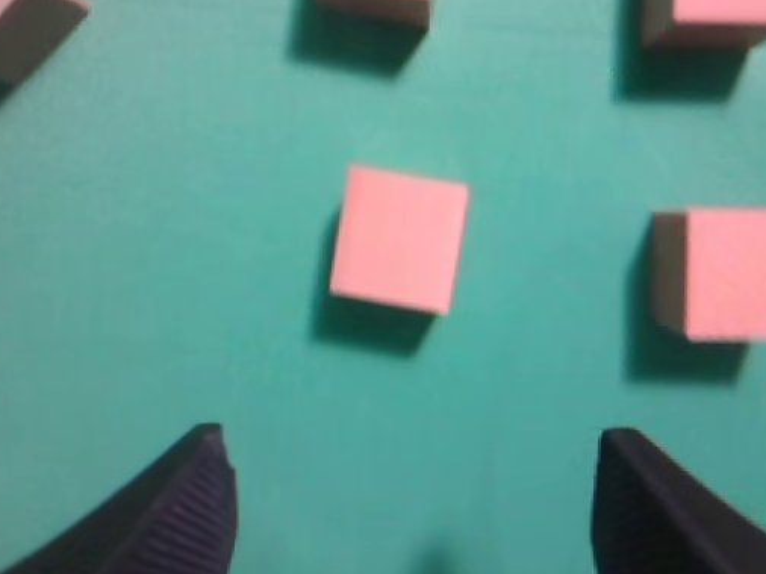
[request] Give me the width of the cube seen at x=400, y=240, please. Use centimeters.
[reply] Somewhere near 3.0 cm.
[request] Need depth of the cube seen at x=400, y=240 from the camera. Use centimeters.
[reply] I'd say 18.4 cm.
